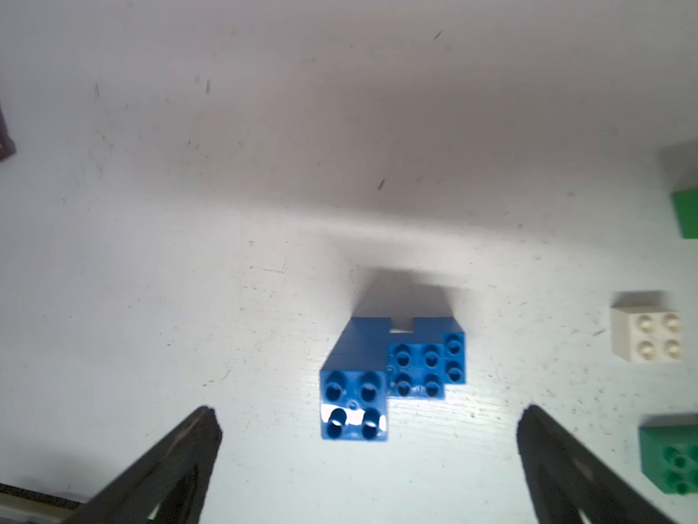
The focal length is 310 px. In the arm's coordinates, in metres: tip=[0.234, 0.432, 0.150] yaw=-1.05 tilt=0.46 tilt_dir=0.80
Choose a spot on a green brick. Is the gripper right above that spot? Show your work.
Green brick: at (694, 458)
Where the gripper would land: (388, 347)
Offset right in the image ≈ 0.194 m
Offset up in the image ≈ -0.078 m
Image right, in the arm's axes = (cos(yaw), sin(yaw)) = (cos(-1.05), sin(-1.05)) = (0.498, -0.867)
Image up, in the arm's axes = (-sin(yaw), cos(yaw)) = (0.867, 0.498)
Move = offset right * image right + offset up * image up = 0.194 * (0.498, -0.867) + (-0.078) * (0.867, 0.498) = (0.029, -0.207) m
Target = tip + move = (0.234, 0.432) + (0.029, -0.207) = (0.263, 0.225) m
Distance to move = sqrt(0.029^2 + (-0.207)^2) = 0.209 m
Lined up (within 0.02 m)? 0.209 >= 0.02, so no
